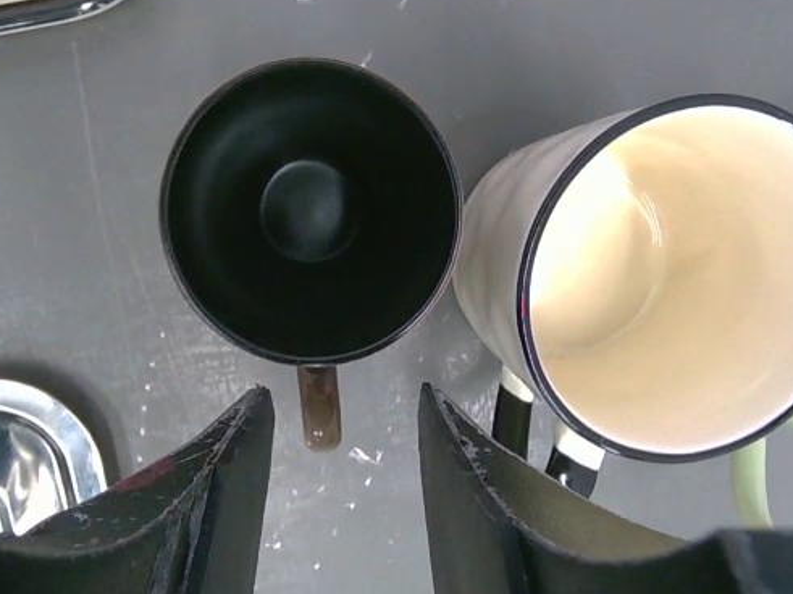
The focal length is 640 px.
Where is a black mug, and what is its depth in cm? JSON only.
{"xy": [312, 205], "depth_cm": 21.4}
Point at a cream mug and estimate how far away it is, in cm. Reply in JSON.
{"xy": [653, 273], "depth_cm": 22.9}
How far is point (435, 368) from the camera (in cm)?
23.9
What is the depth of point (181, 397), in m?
0.232
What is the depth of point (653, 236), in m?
0.228
